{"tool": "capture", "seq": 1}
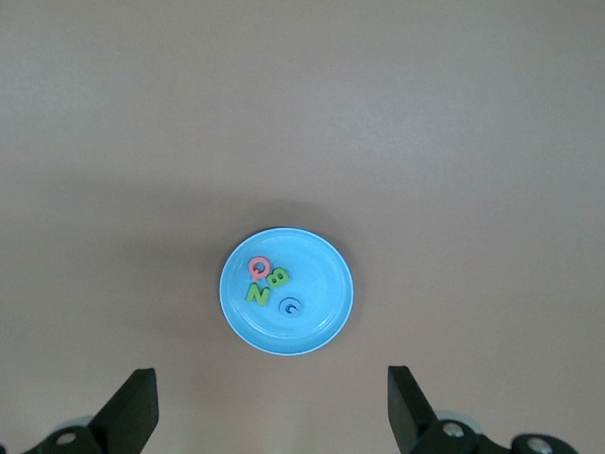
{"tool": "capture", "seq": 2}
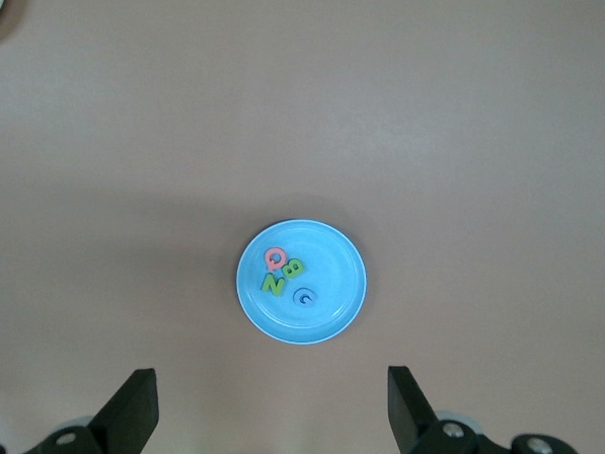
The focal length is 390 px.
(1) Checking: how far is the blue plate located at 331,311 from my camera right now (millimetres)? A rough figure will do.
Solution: 621 mm
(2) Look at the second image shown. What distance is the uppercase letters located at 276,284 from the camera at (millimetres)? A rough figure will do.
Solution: 612 mm
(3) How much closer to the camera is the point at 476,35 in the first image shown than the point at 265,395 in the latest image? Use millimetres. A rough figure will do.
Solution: 124 mm
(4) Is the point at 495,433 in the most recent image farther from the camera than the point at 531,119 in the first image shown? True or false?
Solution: true
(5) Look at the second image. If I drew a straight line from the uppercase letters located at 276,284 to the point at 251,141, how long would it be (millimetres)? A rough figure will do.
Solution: 222 mm
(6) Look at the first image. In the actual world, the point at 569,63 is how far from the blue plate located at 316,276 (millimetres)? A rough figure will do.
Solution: 456 mm
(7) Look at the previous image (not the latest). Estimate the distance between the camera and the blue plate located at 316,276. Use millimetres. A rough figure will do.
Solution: 590 mm
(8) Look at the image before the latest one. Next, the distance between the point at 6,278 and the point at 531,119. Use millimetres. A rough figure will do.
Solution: 828 mm
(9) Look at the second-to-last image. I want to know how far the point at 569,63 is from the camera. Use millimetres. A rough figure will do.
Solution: 536 mm
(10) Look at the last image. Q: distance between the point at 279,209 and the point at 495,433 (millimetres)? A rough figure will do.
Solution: 524 mm
